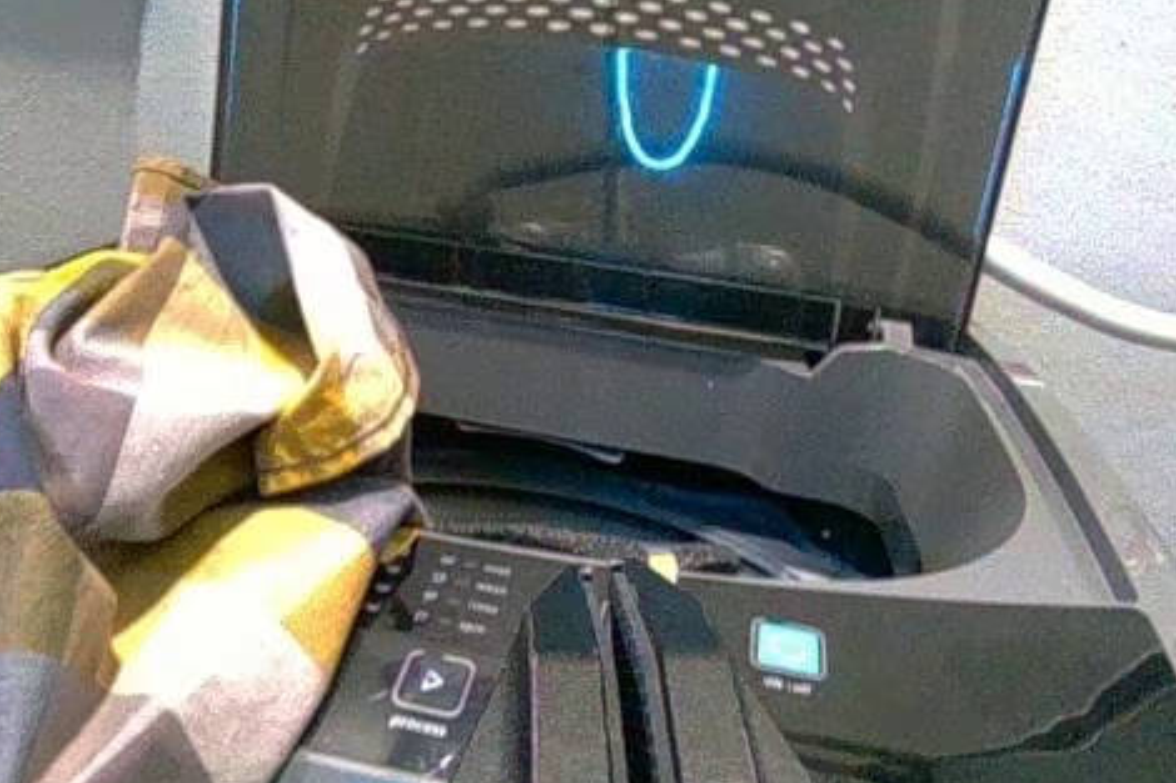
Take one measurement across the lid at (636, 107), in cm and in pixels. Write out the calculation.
Actual span: about 42.5 cm
Edges: (223, 107), (1017, 107)
Span in pixels = 1017 - 223 = 794 px
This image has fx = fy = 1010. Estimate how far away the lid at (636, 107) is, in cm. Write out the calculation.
Distance = focal length * actual span / span in pixels = 1010 * 42.5 / 794 = 54.1 cm
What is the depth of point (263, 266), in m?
0.232
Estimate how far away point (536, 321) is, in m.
0.524
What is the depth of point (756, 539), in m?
0.501
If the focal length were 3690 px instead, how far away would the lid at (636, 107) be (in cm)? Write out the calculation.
Distance = focal length * actual span / span in pixels = 3690 * 42.5 / 794 = 197.5 cm
